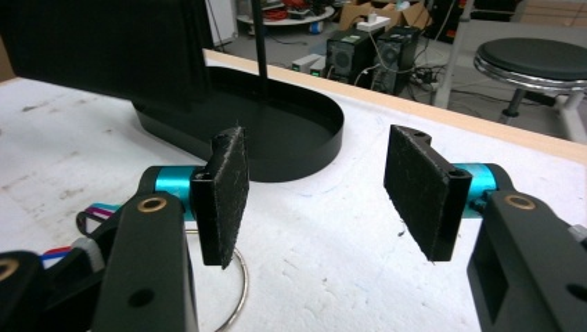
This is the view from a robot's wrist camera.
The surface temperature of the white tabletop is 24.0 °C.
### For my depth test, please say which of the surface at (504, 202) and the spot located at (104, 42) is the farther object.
spot located at (104, 42)

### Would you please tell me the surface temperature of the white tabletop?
It is 24.0 °C.

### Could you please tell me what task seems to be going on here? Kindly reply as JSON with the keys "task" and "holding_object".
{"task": "an open two-fingered gripper is positioned over a tabletop; the exact task is unclear", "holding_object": false}

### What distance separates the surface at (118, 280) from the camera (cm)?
5.2

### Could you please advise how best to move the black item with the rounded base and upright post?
Keep it upright and support its base.

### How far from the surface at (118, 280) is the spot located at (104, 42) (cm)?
25.1

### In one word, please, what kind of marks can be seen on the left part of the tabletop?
Smudges

